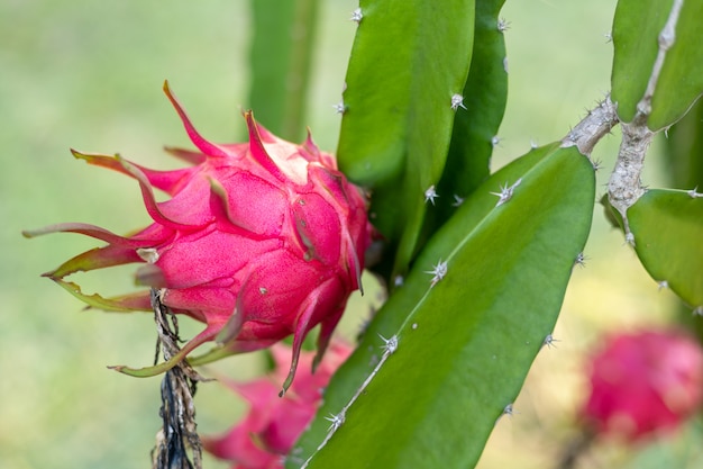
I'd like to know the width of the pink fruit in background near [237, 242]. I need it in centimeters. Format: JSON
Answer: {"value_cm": 9.7}
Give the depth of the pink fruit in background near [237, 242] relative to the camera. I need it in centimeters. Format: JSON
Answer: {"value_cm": 56.4}
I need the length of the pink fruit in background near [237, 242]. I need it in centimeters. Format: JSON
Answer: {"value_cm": 14.0}
